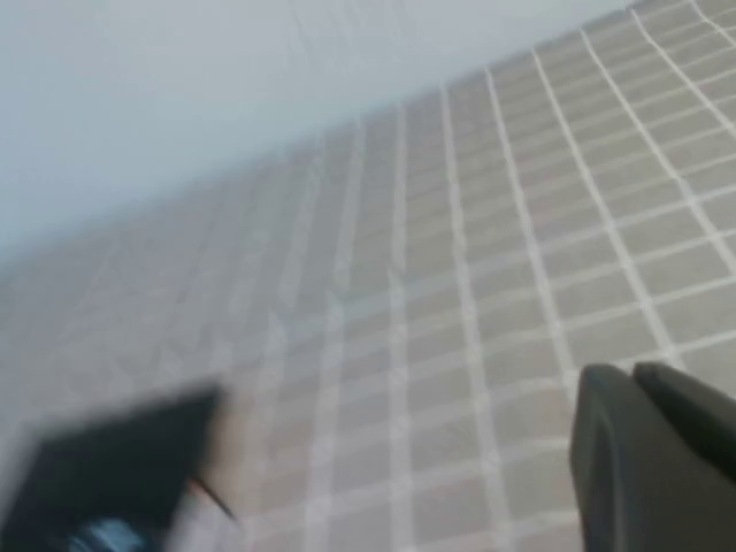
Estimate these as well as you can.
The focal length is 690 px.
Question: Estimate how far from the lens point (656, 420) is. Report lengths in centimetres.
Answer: 8.8 cm

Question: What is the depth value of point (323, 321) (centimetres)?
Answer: 50.8 cm

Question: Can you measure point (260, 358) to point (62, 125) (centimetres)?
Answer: 46.7 cm

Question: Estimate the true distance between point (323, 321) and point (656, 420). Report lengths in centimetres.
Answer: 42.5 cm

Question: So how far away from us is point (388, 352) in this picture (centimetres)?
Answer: 44.7 cm

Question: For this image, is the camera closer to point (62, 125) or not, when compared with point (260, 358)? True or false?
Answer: false

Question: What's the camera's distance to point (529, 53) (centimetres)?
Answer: 76.1 cm

